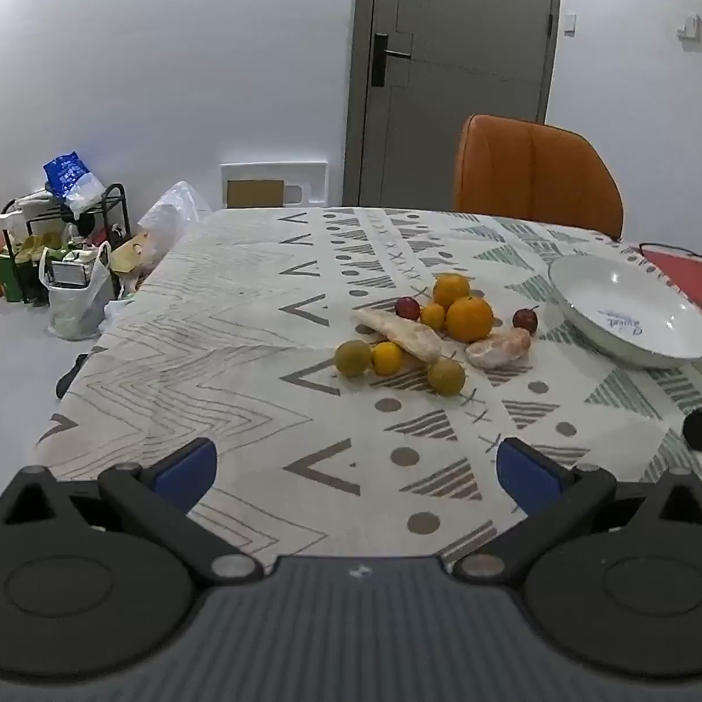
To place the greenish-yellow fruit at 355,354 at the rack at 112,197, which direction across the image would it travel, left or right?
left

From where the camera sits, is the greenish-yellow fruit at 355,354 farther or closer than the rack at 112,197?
closer

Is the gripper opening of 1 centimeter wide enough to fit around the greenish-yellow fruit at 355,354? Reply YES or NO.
NO

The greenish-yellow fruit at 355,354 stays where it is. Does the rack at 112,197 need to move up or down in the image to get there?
down

